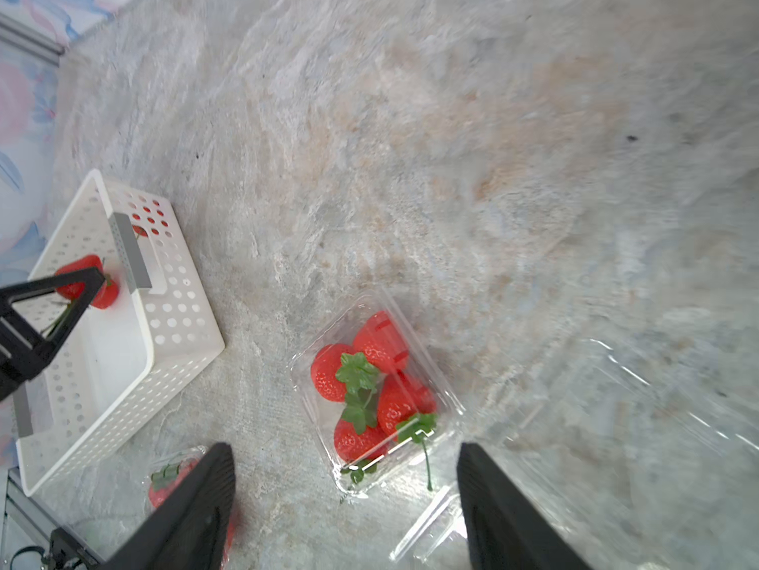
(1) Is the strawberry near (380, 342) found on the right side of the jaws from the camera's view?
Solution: Yes
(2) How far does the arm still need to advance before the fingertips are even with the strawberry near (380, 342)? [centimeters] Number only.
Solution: 11.4
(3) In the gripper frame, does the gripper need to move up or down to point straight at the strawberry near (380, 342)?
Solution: down
